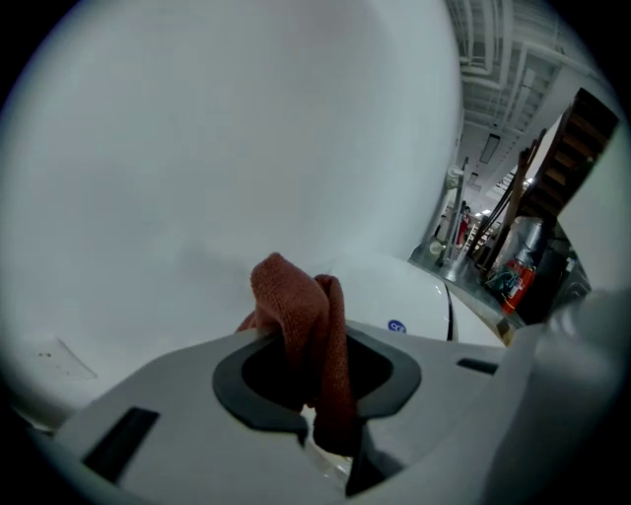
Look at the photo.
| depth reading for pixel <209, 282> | 5.7 inches. |
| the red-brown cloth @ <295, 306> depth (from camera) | 3.4 inches. |
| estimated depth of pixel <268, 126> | 4.4 inches. |
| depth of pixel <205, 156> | 3.6 inches. |
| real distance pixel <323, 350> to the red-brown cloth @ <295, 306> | 1.3 inches. |
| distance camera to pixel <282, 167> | 5.6 inches. |
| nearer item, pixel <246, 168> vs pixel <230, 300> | Pixel <246, 168>. |
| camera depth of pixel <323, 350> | 3.3 inches. |
